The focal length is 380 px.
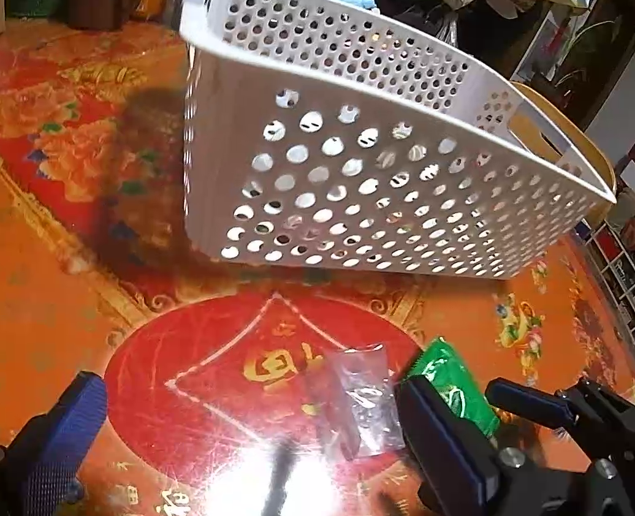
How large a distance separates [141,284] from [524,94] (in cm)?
90.7

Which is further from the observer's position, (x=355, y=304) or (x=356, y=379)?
(x=355, y=304)

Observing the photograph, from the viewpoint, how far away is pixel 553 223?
0.732 ft

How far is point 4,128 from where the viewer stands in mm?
208

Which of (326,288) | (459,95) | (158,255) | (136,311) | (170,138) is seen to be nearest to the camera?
(136,311)

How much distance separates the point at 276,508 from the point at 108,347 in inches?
4.24

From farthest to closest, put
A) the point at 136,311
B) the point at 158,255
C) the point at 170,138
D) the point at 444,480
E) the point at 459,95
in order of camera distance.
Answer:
the point at 459,95 > the point at 170,138 > the point at 158,255 > the point at 136,311 > the point at 444,480

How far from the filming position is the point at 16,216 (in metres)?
0.171

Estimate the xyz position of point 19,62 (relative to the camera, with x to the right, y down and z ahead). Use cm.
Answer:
(-31.0, -22.2, 27.2)

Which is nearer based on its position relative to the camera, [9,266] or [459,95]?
[9,266]

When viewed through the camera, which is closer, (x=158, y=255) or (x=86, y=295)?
(x=86, y=295)

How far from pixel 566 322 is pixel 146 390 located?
376 mm

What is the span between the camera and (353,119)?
0.130 meters

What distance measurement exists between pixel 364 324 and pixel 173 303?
0.362 ft

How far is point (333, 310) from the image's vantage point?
8.64 inches

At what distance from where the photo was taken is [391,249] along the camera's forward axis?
0.209 m

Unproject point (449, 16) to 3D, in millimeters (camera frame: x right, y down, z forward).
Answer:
(383, -639, 820)

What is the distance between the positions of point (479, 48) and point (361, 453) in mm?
1197

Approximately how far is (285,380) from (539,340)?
0.776 feet

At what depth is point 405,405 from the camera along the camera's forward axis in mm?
110

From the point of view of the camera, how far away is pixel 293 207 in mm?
166

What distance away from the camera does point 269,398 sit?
171 millimetres

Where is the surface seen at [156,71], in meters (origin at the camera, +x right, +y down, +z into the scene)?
(-0.158, -0.196, 0.329)
